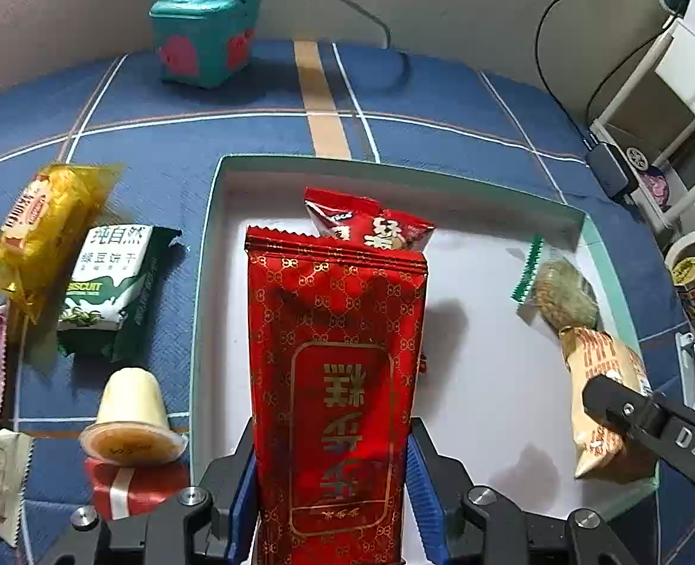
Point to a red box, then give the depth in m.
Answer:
(130,487), 0.117 m

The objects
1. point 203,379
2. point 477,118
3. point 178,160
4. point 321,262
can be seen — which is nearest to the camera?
point 321,262

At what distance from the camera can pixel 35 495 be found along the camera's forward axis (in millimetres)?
112

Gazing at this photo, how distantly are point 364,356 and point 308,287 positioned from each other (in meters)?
0.025

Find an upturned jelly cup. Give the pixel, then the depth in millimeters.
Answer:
[134,419], 120 millimeters

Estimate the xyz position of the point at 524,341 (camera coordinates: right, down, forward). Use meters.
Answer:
(0.116, 0.036, 0.219)

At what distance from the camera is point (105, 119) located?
9.50 inches

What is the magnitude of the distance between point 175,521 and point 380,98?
0.348 metres

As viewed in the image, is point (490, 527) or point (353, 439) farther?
point (353, 439)

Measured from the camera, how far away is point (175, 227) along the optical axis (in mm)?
205

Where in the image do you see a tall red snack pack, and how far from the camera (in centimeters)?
[334,394], 9.8 centimeters

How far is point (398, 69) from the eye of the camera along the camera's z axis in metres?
0.362

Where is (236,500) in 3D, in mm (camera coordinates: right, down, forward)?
(-26, 50, 72)

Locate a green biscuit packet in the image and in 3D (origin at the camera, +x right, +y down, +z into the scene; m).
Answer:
[112,287], at (-0.114, -0.001, 0.153)

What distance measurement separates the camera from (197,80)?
0.274 meters

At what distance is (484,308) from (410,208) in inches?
3.26

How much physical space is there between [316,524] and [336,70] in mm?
375

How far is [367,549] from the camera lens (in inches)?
3.72

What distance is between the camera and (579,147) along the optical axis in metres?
0.400

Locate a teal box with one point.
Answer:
[202, 37]

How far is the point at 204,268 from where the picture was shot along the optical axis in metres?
0.168

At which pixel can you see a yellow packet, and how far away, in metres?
(41,228), 0.147 metres
